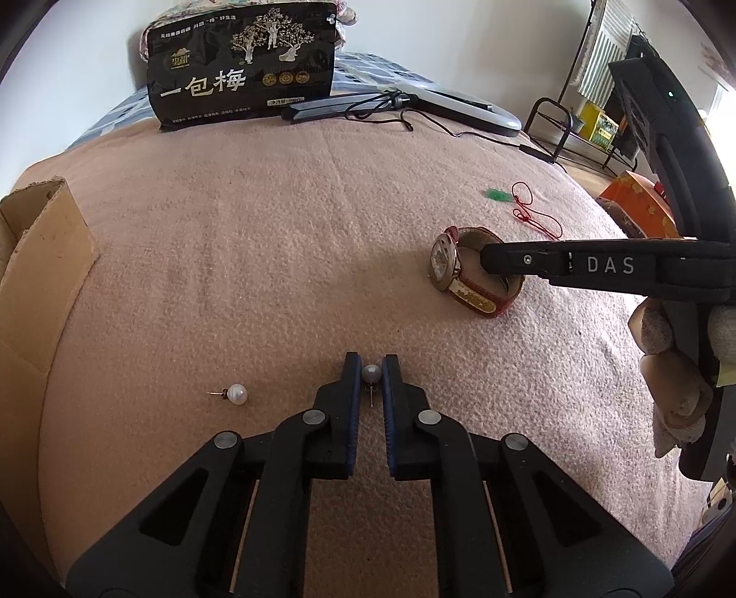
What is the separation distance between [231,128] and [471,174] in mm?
274

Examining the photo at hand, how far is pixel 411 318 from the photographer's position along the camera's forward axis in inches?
5.64

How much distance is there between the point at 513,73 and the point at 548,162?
1712 millimetres

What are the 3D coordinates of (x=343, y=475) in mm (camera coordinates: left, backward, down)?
(7, -62, 48)

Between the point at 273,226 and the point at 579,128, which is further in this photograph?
the point at 579,128

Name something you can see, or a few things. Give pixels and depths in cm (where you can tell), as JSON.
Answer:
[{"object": "orange box", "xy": [640, 207]}, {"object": "red-strap watch", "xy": [469, 272]}, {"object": "black snack bag", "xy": [244, 65], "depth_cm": 23.1}, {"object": "pink blanket", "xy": [285, 239], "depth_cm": 16.4}, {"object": "cardboard box", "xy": [32, 267]}, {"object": "metal rack", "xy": [568, 127], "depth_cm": 117.3}]

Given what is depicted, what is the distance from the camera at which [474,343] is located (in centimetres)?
13.9

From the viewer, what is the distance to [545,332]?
0.151 metres

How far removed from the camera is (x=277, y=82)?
25.8 cm

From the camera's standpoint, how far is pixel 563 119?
140.6cm

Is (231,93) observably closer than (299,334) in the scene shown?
No

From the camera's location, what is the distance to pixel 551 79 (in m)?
1.350

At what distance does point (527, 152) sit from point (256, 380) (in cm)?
47.6

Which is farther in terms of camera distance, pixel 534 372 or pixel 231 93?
pixel 231 93

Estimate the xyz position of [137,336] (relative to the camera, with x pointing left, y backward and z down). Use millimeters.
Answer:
(119, -108, 24)

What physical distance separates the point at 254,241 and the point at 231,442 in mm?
125

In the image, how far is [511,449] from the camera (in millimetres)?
59

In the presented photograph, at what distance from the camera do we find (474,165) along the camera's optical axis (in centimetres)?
28.1
